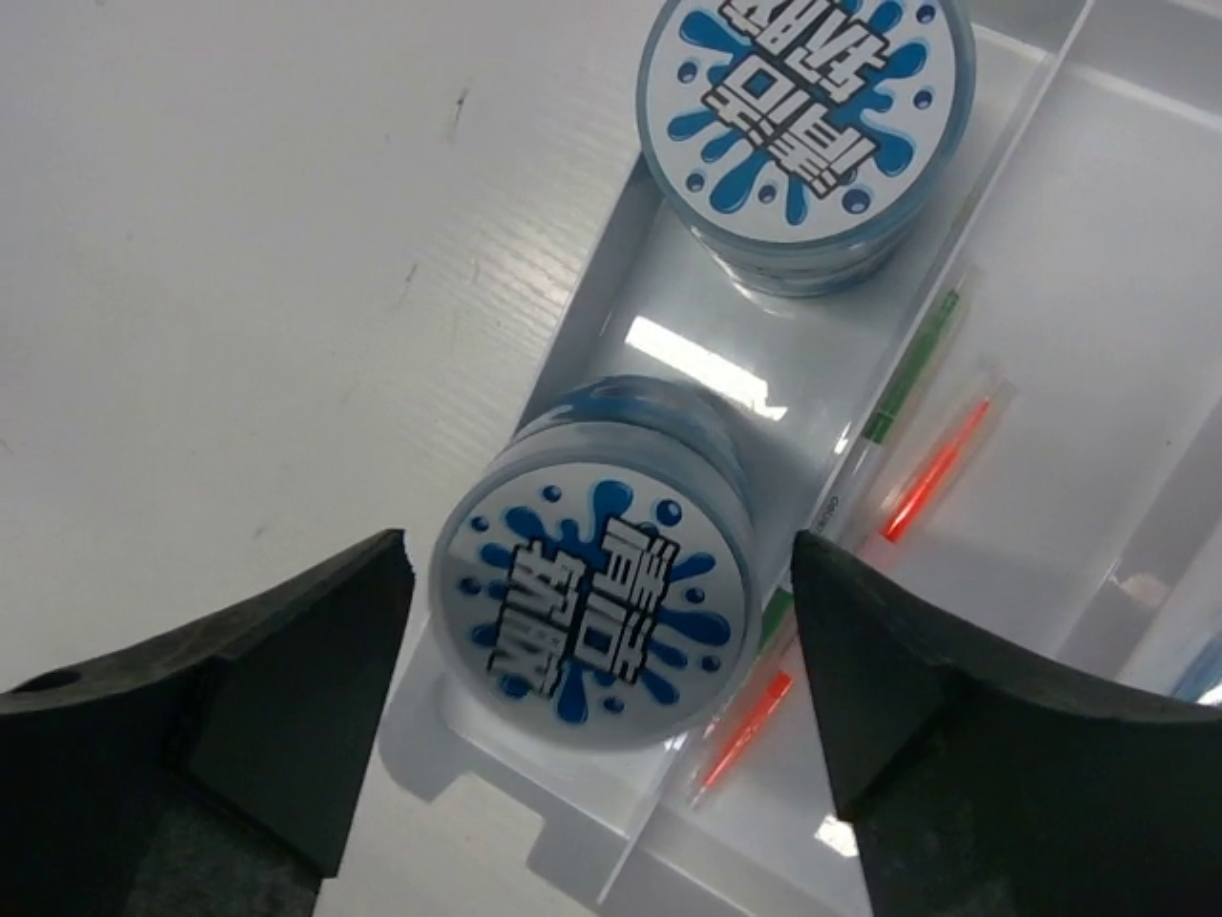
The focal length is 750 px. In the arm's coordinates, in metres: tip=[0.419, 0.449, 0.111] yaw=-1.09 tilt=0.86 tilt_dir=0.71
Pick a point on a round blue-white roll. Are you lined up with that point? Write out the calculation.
Round blue-white roll: at (596, 602)
Going straight down, the gripper lands at: (598, 549)
Offset right in the image ≈ 0.003 m
Offset up in the image ≈ -0.008 m
Image right, in the arm's axes = (cos(yaw), sin(yaw)) = (cos(-1.09), sin(-1.09)) = (0.462, -0.887)
Image up, in the arm's axes = (-sin(yaw), cos(yaw)) = (0.887, 0.462)
Move = offset right × image right + offset up × image up = 0.003 × (0.462, -0.887) + (-0.008) × (0.887, 0.462) = (-0.006, -0.006) m
New position = tip + move = (0.419, 0.449) + (-0.006, -0.006) = (0.413, 0.443) m
Distance to move = √((-0.006)² + (-0.006)²) = 0.008 m
Lined up (within 0.02 m)? 0.008 < 0.02, so yes
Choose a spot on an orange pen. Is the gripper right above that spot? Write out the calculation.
Orange pen: at (936, 470)
Going straight down, the gripper lands at: (598, 549)
Offset right in the image ≈ 0.073 m
Offset up in the image ≈ 0.013 m
Image right, in the arm's axes = (cos(yaw), sin(yaw)) = (cos(-1.09), sin(-1.09)) = (0.462, -0.887)
Image up, in the arm's axes = (-sin(yaw), cos(yaw)) = (0.887, 0.462)
Move = offset right × image right + offset up × image up = 0.073 × (0.462, -0.887) + 0.013 × (0.887, 0.462) = (0.045, -0.059) m
New position = tip + move = (0.419, 0.449) + (0.045, -0.059) = (0.464, 0.390) m
Distance to move = √(0.045² + (-0.059)²) = 0.074 m
Lined up (within 0.02 m)? 0.074 ≥ 0.02, so no
